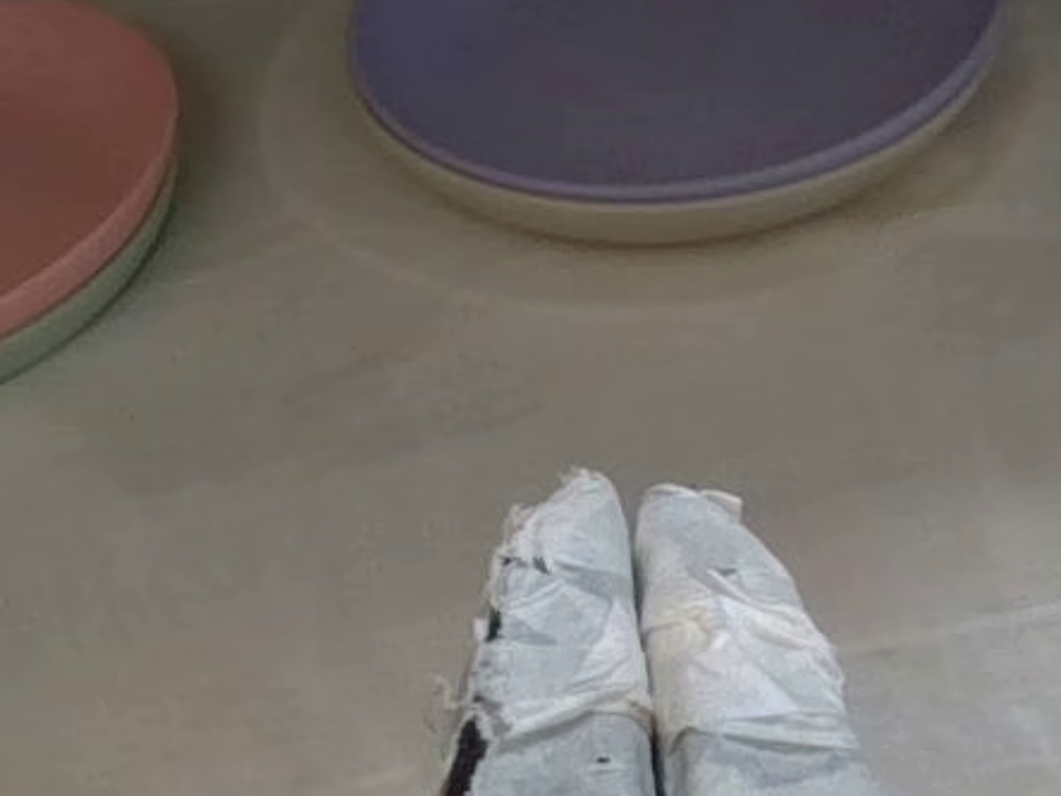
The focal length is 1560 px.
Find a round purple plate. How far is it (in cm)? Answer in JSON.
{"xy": [682, 8], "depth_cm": 49.7}
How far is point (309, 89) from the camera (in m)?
0.502
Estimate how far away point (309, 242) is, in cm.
45.2
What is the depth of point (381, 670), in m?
0.416
